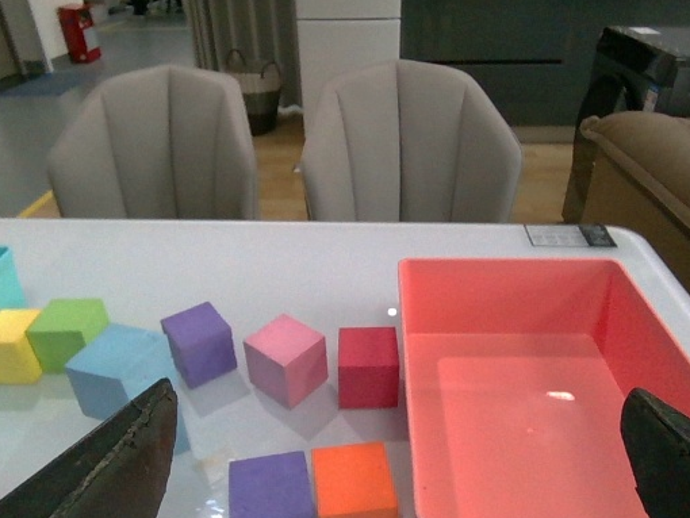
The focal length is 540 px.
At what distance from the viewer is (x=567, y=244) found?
0.844 meters

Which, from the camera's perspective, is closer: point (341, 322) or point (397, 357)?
point (397, 357)

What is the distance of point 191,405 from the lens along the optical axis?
56.9cm

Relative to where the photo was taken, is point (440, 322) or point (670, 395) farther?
point (440, 322)

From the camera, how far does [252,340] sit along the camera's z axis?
0.561m

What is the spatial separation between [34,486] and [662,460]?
94 mm

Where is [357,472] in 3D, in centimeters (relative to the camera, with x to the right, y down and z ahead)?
(1.0, 16.8, 41.6)

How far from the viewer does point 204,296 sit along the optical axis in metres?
0.739

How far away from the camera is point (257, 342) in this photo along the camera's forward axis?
55.8 centimetres

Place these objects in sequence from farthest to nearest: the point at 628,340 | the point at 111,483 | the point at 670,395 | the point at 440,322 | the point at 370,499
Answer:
1. the point at 440,322
2. the point at 628,340
3. the point at 670,395
4. the point at 370,499
5. the point at 111,483

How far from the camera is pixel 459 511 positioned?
44.4 centimetres

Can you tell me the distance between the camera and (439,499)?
1.490 feet

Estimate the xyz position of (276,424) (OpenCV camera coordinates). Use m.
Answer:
(-0.070, 0.169, 0.544)

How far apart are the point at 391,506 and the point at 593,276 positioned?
0.361 m

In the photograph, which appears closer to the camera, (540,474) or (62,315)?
(540,474)

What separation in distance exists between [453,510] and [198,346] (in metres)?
0.300

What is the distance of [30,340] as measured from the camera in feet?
1.906

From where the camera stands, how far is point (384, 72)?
107.5cm

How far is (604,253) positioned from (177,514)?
691 millimetres

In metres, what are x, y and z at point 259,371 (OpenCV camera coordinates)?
(-0.091, 0.119, 0.567)

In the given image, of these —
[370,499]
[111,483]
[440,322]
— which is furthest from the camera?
[440,322]

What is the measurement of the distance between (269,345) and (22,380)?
28.4 centimetres

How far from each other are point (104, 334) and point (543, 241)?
2.136 feet
